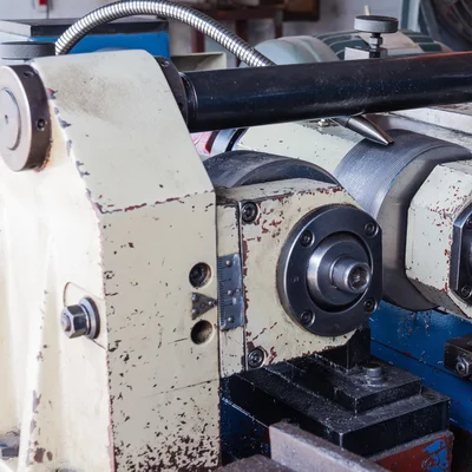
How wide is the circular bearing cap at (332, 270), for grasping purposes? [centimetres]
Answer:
About 11.8 centimetres.
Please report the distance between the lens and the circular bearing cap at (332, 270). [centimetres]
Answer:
Close to 127.7 centimetres.
